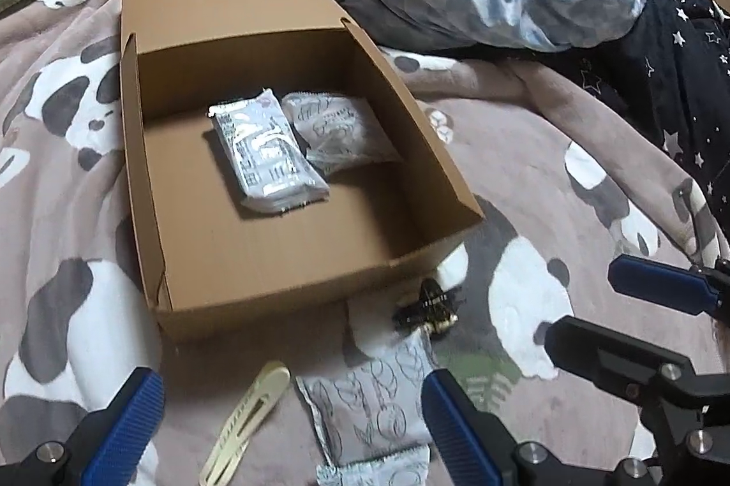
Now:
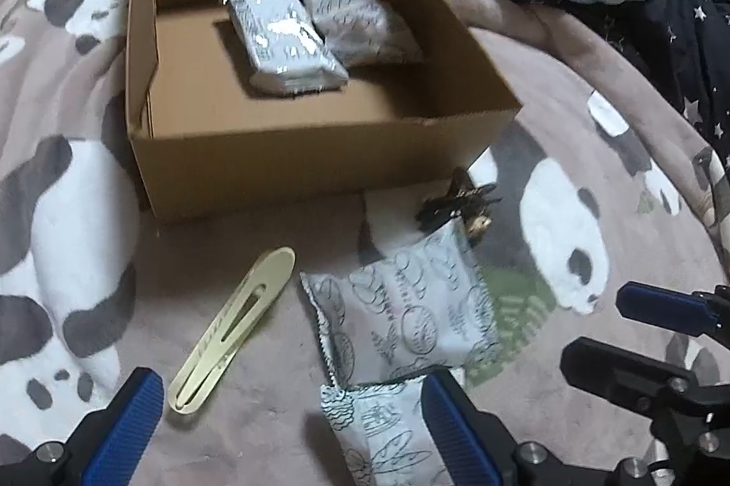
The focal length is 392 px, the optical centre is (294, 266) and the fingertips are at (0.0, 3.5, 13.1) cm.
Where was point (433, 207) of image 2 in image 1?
[406, 313]
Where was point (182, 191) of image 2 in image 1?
[194, 328]
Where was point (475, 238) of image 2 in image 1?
[443, 332]
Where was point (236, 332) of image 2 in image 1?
[248, 429]
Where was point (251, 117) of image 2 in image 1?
[245, 239]
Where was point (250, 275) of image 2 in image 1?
[255, 387]
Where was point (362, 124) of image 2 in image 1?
[335, 277]
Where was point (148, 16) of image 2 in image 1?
[140, 156]
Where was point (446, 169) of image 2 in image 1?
[420, 272]
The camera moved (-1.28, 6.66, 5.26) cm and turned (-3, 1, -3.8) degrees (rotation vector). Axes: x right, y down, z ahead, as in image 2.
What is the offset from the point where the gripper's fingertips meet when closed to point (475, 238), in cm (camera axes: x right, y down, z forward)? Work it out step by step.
Same point in image 1: (443, 332)
Lens distortion: too large to triangulate
Estimated depth ≈ 25.8 cm
Right of the camera ≈ 12.8 cm
Down from the camera ≈ -2.0 cm
Offset = (right, down, depth) - fingertips = (12.8, -2.0, 25.8) - (0.0, 3.5, 13.1) = (12.8, -5.5, 12.7) cm
Between the fingers? no
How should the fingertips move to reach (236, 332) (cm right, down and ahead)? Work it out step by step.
Same point in image 1: (248, 429)
Lens distortion: too large to triangulate
Estimated depth ≈ 23.3 cm
Right of the camera = (x - centre x) * depth / focal length = (236 - 294) * 23.3 / 392 = -3.4 cm
Down from the camera = (y - centre y) * depth / focal length = (332 - 266) * 23.3 / 392 = 3.9 cm
Offset = (right, down, depth) - fingertips = (-3.4, 3.9, 23.3) - (0.0, 3.5, 13.1) = (-3.4, 0.4, 10.2) cm
Between the fingers? no
